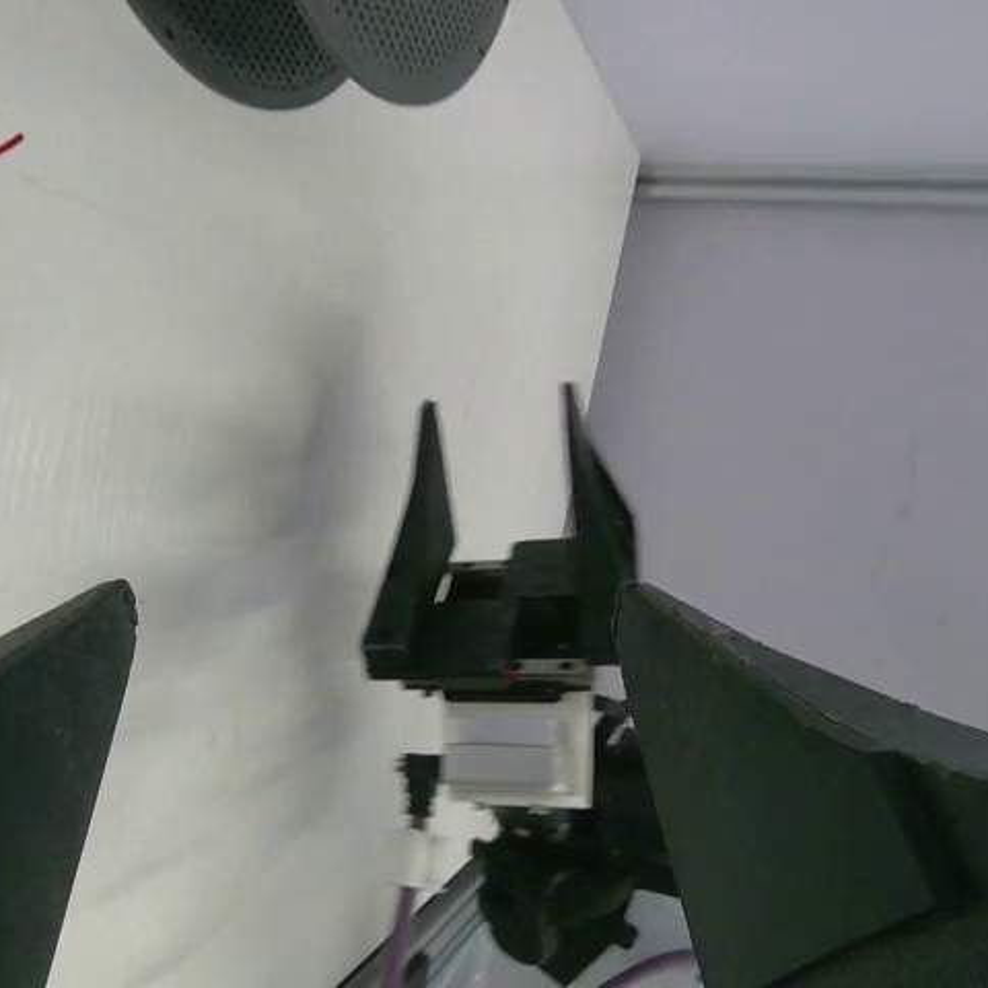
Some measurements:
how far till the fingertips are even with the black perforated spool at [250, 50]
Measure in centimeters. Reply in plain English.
23.0 centimeters.
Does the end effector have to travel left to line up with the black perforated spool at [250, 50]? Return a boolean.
True
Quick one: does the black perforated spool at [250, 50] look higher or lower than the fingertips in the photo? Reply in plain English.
The black perforated spool at [250, 50] is higher in the photo.
